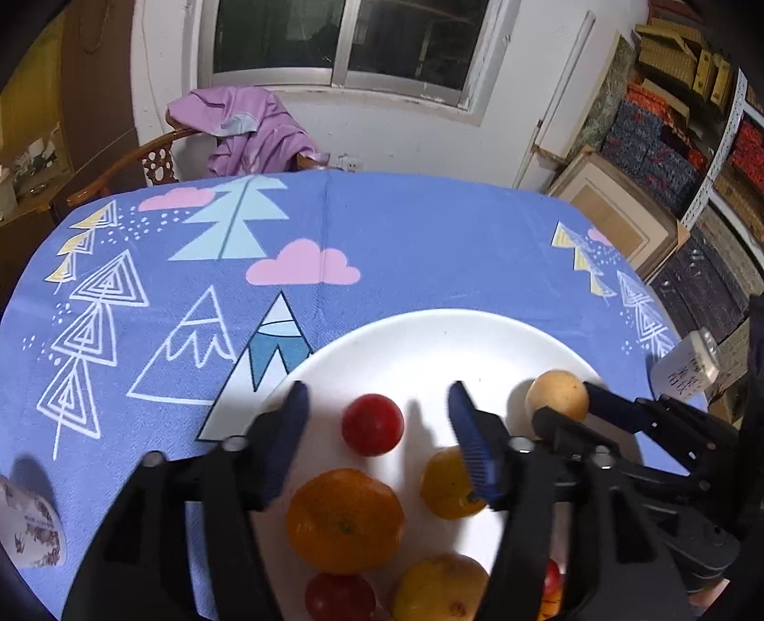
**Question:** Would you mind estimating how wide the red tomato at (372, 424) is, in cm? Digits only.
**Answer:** 2.8

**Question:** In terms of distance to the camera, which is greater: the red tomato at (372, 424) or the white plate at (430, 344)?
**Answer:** white plate

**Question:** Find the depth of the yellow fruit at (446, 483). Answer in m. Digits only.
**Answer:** 0.106

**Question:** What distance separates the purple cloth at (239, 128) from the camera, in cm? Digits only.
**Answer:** 59.2

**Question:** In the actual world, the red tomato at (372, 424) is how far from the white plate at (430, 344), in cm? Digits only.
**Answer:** 6.2

